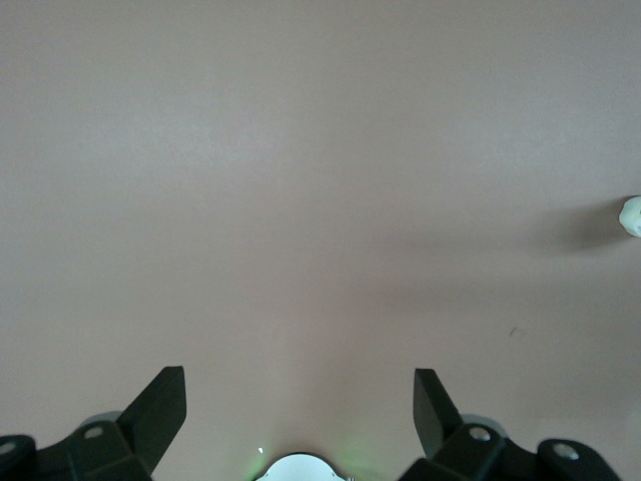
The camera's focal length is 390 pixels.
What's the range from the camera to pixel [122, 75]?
62.3cm

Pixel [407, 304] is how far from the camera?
69.3cm

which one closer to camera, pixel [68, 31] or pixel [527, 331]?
pixel [68, 31]

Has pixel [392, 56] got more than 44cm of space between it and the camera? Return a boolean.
true

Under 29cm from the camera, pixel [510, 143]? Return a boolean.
false

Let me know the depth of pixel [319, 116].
63.9cm

